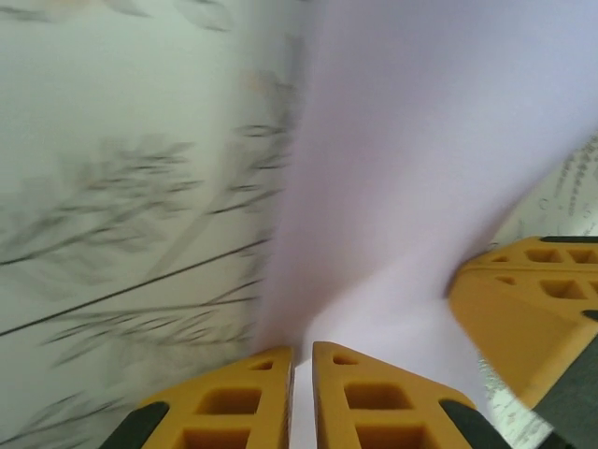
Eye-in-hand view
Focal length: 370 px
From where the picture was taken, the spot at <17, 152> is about 5cm away.
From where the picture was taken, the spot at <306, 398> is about 10cm away.
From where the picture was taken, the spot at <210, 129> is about 6cm away.
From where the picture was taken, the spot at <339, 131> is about 8cm away.
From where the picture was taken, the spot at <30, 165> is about 5cm away.
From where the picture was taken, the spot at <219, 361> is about 8cm away.
